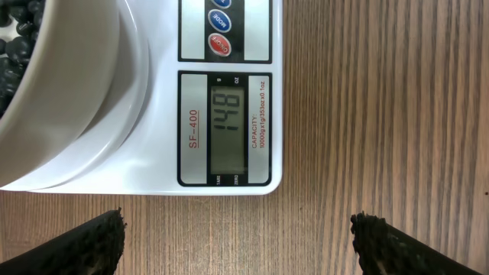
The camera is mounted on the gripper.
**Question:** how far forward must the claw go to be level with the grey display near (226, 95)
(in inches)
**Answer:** roughly 3 inches

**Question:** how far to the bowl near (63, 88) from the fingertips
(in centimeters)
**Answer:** roughly 8 centimeters

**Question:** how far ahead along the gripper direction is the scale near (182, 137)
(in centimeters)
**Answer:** roughly 6 centimeters

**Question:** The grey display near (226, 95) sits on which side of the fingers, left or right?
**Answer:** left

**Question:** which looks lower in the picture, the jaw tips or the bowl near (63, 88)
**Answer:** the jaw tips

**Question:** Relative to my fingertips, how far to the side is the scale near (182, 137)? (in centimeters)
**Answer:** left 4 centimeters

